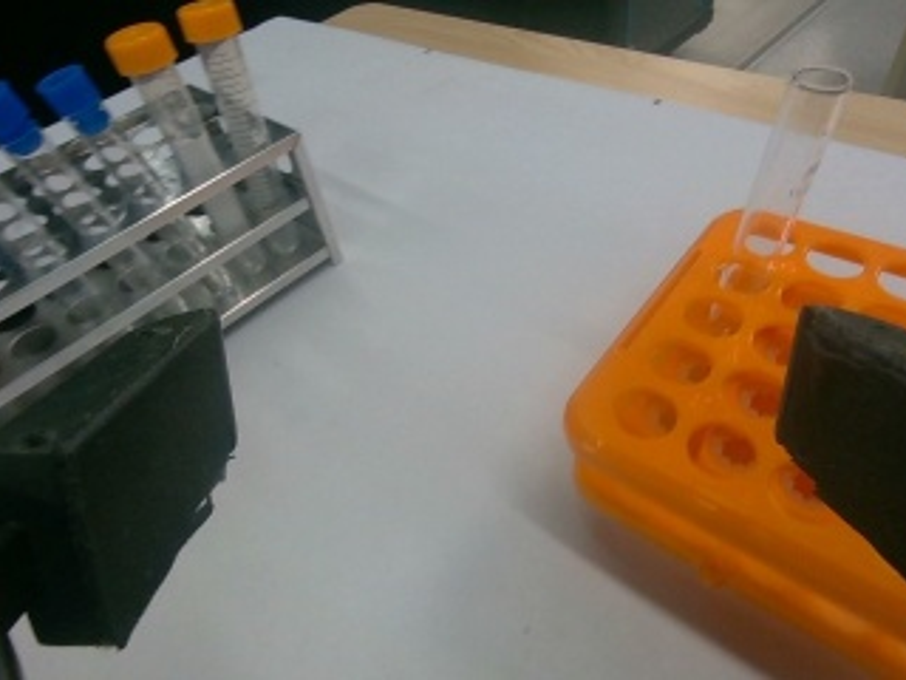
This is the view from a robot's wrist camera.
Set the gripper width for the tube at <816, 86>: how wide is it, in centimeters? Looks like 1.4 cm.
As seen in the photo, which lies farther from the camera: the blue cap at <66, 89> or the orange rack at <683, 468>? The blue cap is the farther one.
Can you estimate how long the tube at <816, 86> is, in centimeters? About 6.1 cm.
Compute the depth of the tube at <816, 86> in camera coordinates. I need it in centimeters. It's 15.8 cm away.
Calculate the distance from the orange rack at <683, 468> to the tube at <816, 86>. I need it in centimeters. About 10.5 cm, straight-line.
